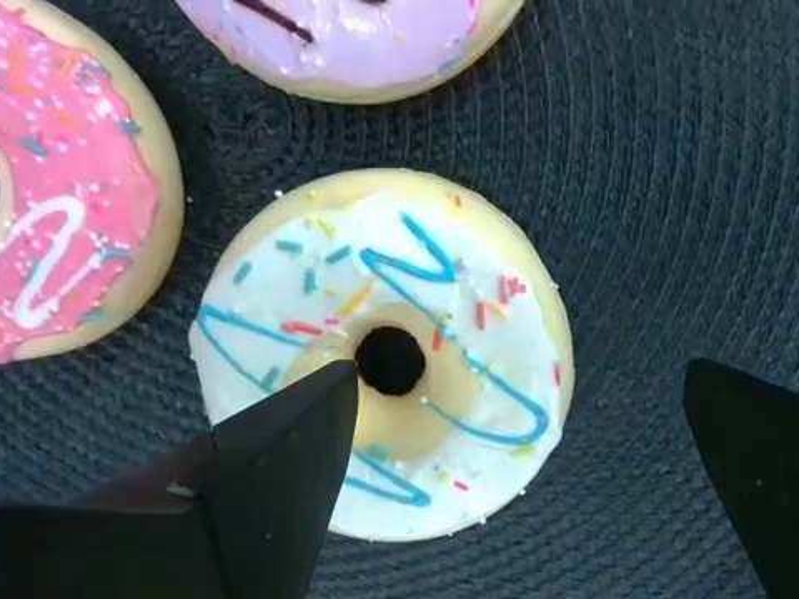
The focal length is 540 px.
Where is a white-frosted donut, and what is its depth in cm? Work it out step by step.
Location: (380, 263)
Edge pixels: (251, 221), (533, 475)
Span in the image = √((533 − 251)² + (475 − 221)²) = 380 px
Physical span ≈ 7.3 cm
Distance from the camera = focal length × physical span ÷ span in the image = 540 × 7.3 ÷ 380 = 10.4 cm
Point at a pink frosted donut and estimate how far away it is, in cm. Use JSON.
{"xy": [65, 235], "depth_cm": 10.5}
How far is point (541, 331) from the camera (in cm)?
9.9
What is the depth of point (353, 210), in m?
0.096
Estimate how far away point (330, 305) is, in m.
0.100
